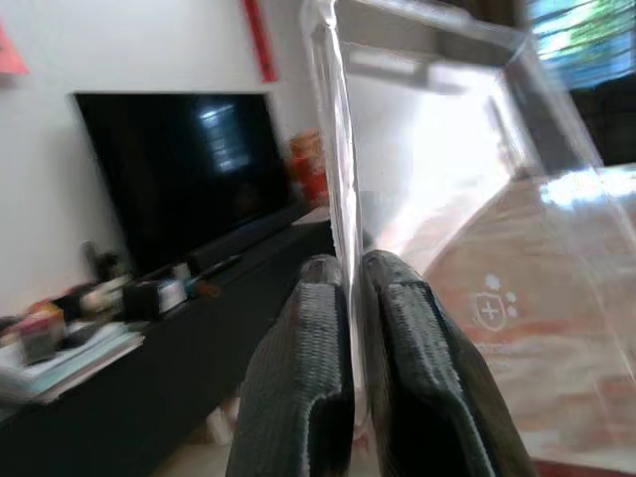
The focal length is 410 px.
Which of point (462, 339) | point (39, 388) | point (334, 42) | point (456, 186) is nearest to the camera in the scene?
point (462, 339)

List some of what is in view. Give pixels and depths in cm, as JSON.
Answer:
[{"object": "thin plastic wall", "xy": [436, 168], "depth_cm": 14.6}]

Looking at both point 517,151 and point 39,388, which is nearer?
point 517,151

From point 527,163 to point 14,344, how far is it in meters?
1.186

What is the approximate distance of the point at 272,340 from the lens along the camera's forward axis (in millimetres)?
67

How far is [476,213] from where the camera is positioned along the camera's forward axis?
14.1 centimetres

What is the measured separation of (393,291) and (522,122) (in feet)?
0.432

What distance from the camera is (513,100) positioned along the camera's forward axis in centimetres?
16.5

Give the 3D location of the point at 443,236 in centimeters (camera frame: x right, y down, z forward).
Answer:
(4.0, 0.0, 13.2)

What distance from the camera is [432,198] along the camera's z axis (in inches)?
5.52

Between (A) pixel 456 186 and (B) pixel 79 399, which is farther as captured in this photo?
(B) pixel 79 399

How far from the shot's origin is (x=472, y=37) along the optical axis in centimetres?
14.8

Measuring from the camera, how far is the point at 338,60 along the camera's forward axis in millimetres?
112

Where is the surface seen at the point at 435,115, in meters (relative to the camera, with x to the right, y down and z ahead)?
(0.043, -0.045, 0.152)

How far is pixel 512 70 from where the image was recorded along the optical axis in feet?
0.535

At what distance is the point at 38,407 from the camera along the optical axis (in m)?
0.800

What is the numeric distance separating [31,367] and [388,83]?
3.212ft
